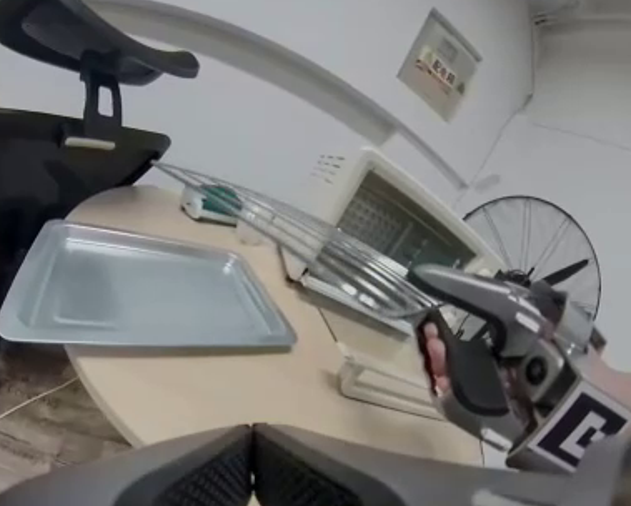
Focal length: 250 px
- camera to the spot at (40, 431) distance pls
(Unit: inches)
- 13 in
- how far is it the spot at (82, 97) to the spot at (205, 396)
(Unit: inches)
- 65 in
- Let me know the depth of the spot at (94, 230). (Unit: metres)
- 0.25 m
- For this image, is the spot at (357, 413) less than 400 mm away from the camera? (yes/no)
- Yes
